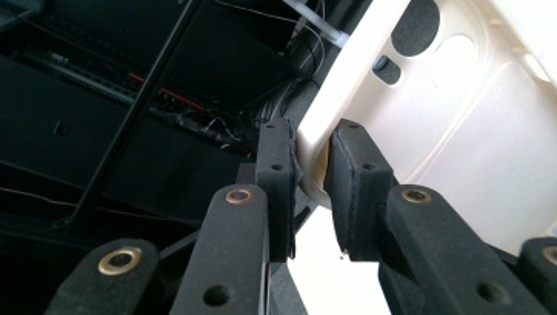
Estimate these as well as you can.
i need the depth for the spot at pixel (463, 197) 17.3 cm
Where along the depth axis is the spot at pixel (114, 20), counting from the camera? 133.3 cm
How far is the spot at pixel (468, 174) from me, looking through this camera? 17.0 cm
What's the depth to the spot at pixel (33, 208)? 99.4 cm
